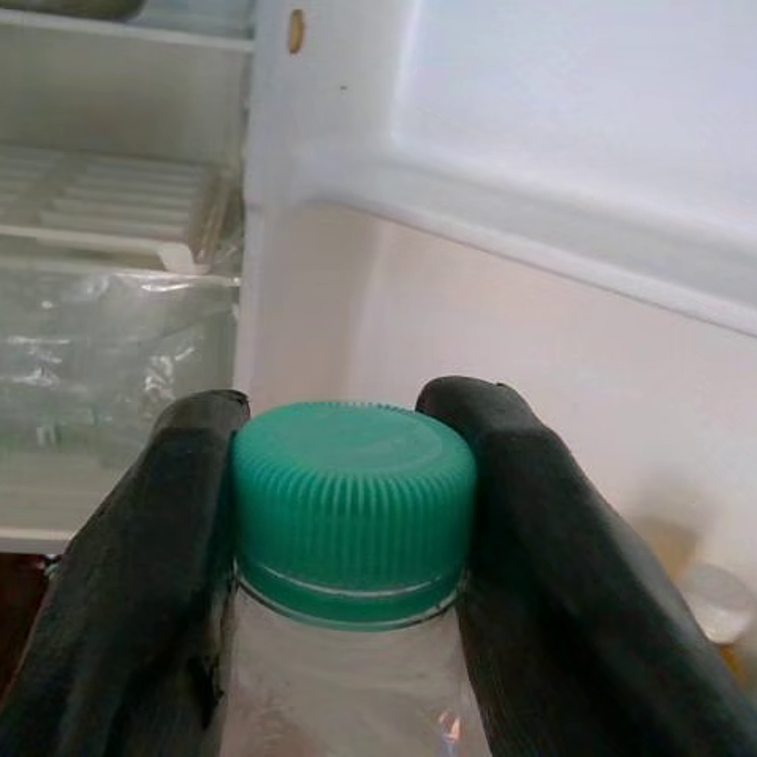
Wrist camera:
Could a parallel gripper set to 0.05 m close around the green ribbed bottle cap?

Yes

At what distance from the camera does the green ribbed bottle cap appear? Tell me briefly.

About 0.067 m from the camera.

